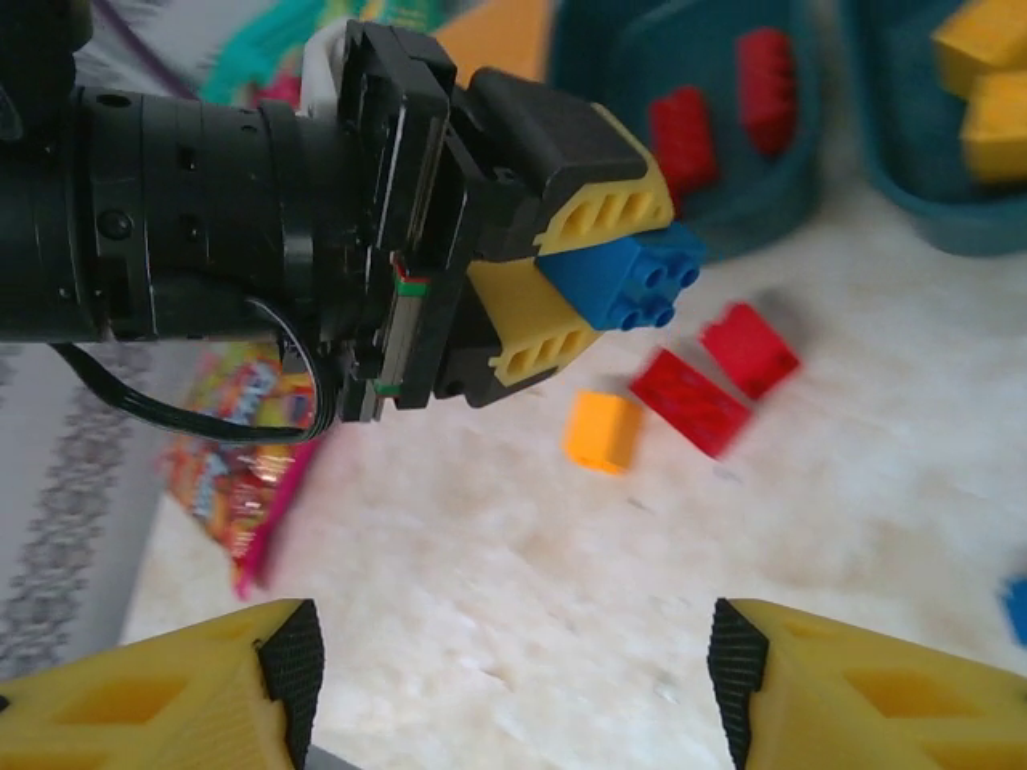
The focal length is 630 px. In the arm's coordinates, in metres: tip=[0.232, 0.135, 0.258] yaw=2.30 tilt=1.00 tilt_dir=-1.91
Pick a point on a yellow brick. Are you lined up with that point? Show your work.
Yellow brick: at (992, 135)
Where the gripper would land if it went straight down: (853, 635)
Gap right in the picture ≈ 0.100 m
Gap up in the picture ≈ 0.199 m
Picture right, in the arm's axes = (cos(yaw), sin(yaw)) = (cos(2.30), sin(2.30)) = (-0.666, 0.746)
Picture up, in the arm's axes = (-sin(yaw), cos(yaw)) = (-0.746, -0.666)
Move = gap right · picture right + gap up · picture up = 0.100 · (-0.666, 0.746) + 0.199 · (-0.746, -0.666) = (-0.215, -0.058) m
Goal = tip + move = (0.232, 0.135) + (-0.215, -0.058) = (0.017, 0.077) m
Length of the move = √((-0.215)² + (-0.058)²) = 0.223 m
Lined up (within 0.02 m)? 0.223 ≥ 0.02, so no
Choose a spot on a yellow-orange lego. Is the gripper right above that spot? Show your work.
Yellow-orange lego: at (604, 424)
Where the gripper would land if it went straight down: (853, 635)
Gap right in the picture ≈ -0.103 m
Gap up in the picture ≈ 0.115 m
Picture right, in the arm's axes = (cos(yaw), sin(yaw)) = (cos(2.30), sin(2.30)) = (-0.666, 0.746)
Picture up, in the arm's axes = (-sin(yaw), cos(yaw)) = (-0.746, -0.666)
Move = gap right · picture right + gap up · picture up = -0.103 · (-0.666, 0.746) + 0.115 · (-0.746, -0.666) = (-0.017, -0.153) m
Goal = tip + move = (0.232, 0.135) + (-0.017, -0.153) = (0.215, -0.018) m
Length of the move = √((-0.017)² + (-0.153)²) = 0.154 m
Lined up (within 0.02 m)? 0.154 ≥ 0.02, so no
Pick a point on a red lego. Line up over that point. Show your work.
Red lego: at (671, 389)
Where the gripper would land if it went straight down: (853, 635)
Gap right in the picture ≈ -0.065 m
Gap up in the picture ≈ 0.129 m
Picture right, in the arm's axes = (cos(yaw), sin(yaw)) = (cos(2.30), sin(2.30)) = (-0.666, 0.746)
Picture up, in the arm's axes = (-sin(yaw), cos(yaw)) = (-0.746, -0.666)
Move = gap right · picture right + gap up · picture up = -0.065 · (-0.666, 0.746) + 0.129 · (-0.746, -0.666) = (-0.053, -0.134) m
Goal = tip + move = (0.232, 0.135) + (-0.053, -0.134) = (0.179, 0.001) m
Length of the move = √((-0.053)² + (-0.134)²) = 0.144 m
Lined up before the move (within 0.02 m)? 0.144 ≥ 0.02, so no
